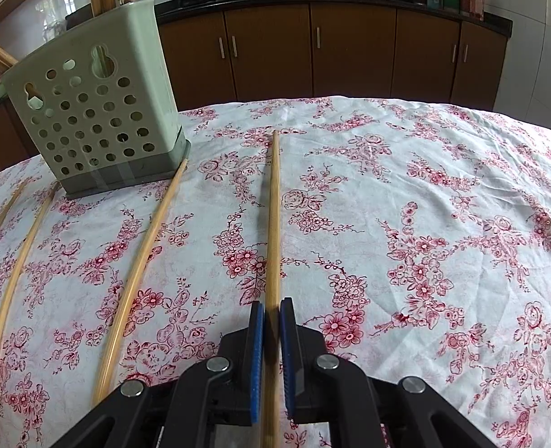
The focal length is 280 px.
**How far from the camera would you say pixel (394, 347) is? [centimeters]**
approx. 11.0cm

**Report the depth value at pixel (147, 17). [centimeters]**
approx. 13.7cm

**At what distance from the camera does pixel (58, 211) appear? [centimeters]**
approx. 20.3cm

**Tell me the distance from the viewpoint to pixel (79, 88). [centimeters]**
approx. 14.3cm

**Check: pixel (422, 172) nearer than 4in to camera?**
nope

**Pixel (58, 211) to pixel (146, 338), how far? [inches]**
approx. 6.9in

